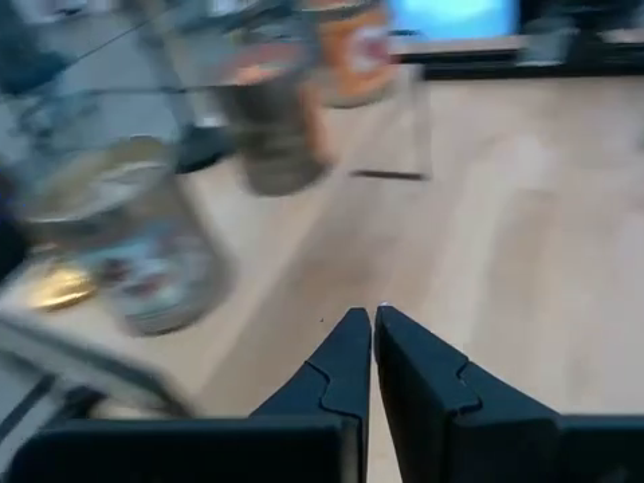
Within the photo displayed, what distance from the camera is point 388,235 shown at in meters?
0.48

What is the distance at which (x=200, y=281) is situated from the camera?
0.794 feet

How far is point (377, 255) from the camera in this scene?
1.524ft

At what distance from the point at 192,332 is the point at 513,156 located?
1.495 ft

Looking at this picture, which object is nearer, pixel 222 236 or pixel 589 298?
pixel 222 236

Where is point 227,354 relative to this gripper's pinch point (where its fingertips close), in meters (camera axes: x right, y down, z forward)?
(-0.063, 0.041, 0.126)

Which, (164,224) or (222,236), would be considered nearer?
(164,224)

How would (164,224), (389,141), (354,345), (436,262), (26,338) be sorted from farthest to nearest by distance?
(389,141)
(436,262)
(26,338)
(164,224)
(354,345)

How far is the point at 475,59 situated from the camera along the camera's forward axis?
0.73 m

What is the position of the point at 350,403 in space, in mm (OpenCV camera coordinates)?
(4, 23, 62)

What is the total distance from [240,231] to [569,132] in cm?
46.5

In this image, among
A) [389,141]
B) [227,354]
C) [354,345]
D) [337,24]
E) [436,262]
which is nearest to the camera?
[354,345]

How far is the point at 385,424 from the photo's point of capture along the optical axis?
0.33 metres

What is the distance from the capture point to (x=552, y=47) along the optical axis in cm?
68.5

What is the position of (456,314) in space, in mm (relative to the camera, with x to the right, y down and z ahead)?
(121, 66, 389)

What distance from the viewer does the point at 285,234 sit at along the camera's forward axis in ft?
0.96

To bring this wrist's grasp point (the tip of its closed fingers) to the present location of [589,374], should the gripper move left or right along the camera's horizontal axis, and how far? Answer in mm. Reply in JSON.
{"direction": "right", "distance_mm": 191}

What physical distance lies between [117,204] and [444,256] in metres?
0.33

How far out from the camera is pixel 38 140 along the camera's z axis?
285.6cm

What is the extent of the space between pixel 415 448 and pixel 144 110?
314.1 cm

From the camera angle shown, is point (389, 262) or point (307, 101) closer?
point (307, 101)

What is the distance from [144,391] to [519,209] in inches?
15.98

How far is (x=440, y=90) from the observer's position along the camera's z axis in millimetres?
706

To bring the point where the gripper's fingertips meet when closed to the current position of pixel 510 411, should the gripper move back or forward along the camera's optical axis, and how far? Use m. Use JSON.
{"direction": "back", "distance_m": 0.052}

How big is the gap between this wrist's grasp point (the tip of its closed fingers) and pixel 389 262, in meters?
0.35

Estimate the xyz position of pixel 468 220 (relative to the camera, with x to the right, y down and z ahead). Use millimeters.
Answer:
(161, -23, 473)

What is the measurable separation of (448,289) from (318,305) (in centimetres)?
12.7
